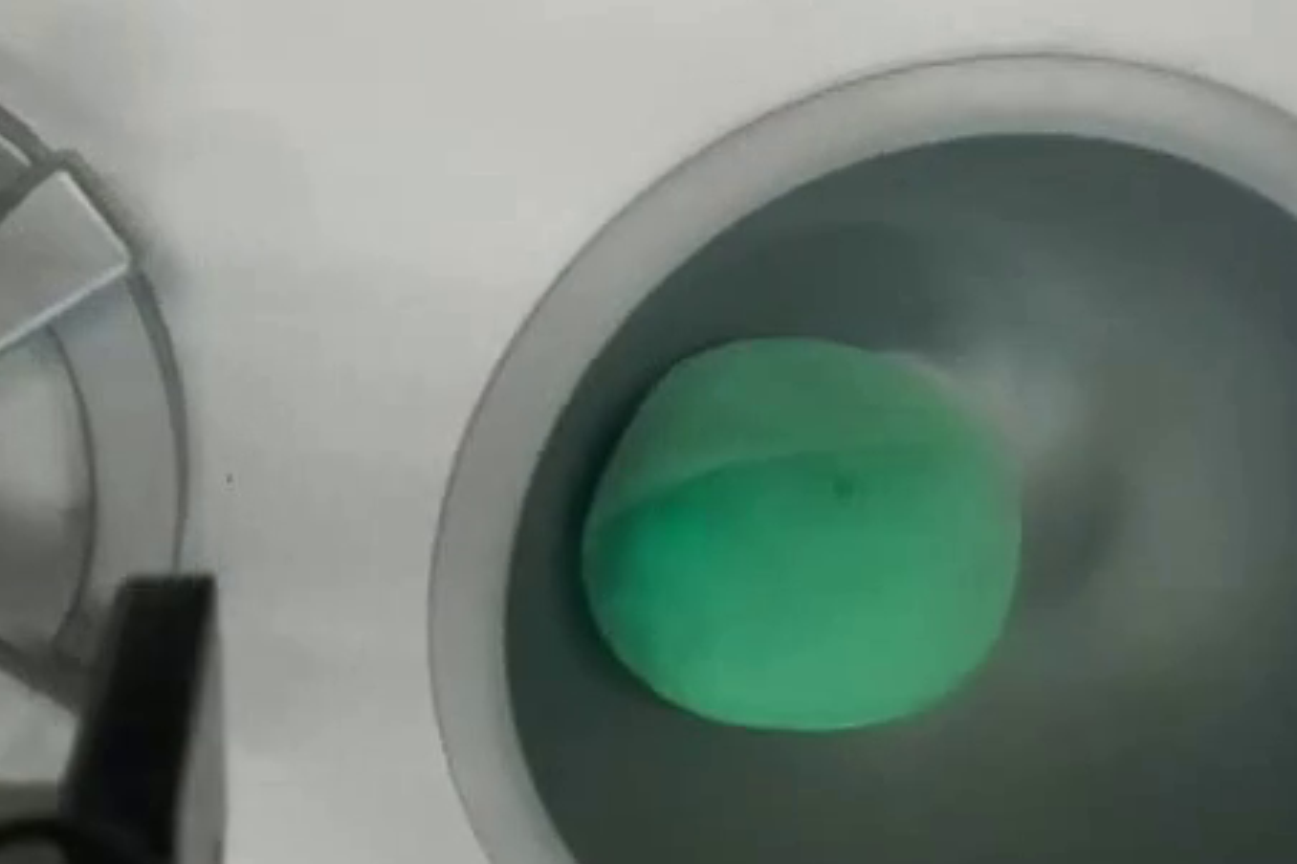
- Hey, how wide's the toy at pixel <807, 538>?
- The toy at pixel <807, 538> is roughly 6.6 centimetres across.
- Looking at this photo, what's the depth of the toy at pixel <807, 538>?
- From where the picture was taken, the toy at pixel <807, 538> is about 30.4 centimetres away.
